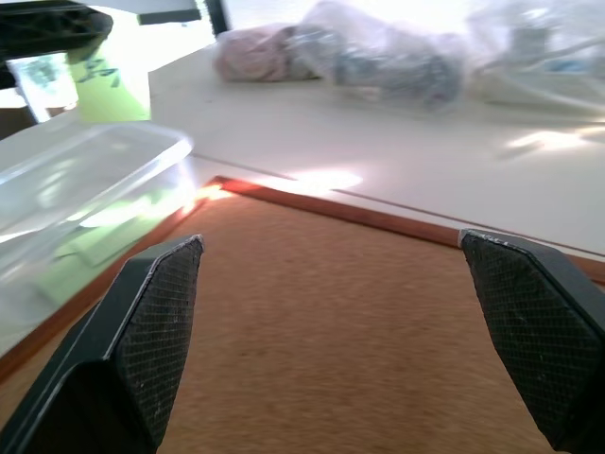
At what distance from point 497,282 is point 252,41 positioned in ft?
1.94

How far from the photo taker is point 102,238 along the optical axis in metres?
0.33

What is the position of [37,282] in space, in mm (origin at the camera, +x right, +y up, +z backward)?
(-212, -45, -299)

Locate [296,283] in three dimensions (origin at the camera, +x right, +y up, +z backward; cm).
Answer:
(-0.1, -3.8, -25.1)

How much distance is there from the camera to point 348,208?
11.97 inches

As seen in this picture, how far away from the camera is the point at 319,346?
21.0 cm

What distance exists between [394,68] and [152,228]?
341mm

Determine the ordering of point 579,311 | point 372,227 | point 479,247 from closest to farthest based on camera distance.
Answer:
point 579,311
point 479,247
point 372,227

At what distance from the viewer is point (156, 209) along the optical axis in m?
0.35

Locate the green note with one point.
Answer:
(112, 86)

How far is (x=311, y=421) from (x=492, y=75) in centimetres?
41.6

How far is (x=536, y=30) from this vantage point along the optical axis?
384 mm

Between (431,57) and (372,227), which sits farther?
(431,57)

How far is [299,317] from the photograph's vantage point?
8.99 inches

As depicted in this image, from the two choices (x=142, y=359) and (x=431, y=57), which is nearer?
(x=142, y=359)

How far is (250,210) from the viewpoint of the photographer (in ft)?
1.07

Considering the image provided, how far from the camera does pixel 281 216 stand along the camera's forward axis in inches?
12.35

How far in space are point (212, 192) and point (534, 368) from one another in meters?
0.33
